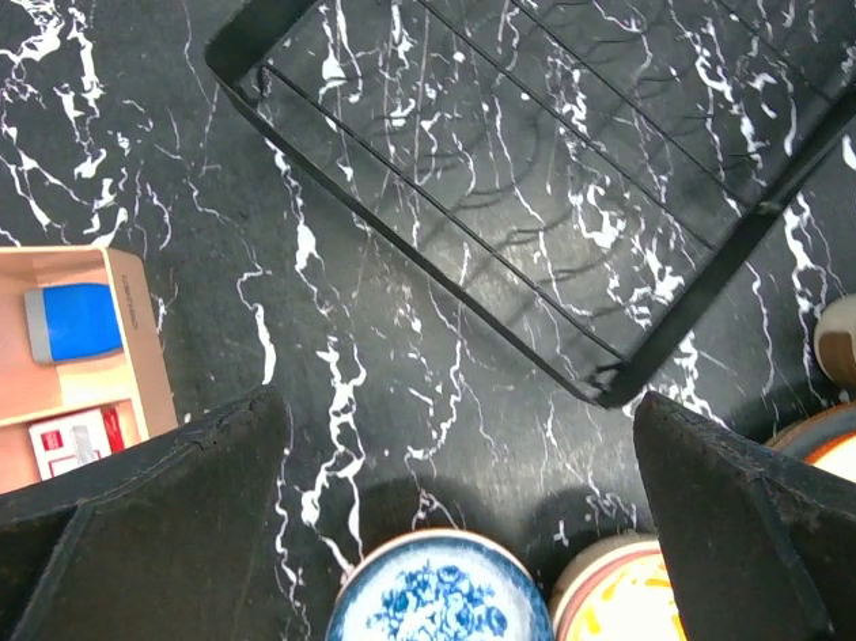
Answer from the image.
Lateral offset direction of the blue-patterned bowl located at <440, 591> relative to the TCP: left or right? left
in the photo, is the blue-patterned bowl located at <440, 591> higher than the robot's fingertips no
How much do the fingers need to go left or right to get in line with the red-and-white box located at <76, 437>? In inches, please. 8.1 in to the left
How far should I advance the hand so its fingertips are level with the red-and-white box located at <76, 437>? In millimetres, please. 73 mm
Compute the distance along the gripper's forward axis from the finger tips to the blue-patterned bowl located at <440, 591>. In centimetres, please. 2.1 cm
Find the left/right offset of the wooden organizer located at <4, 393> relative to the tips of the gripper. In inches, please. 9.3 in to the left
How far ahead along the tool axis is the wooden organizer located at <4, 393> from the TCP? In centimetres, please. 8.4 cm
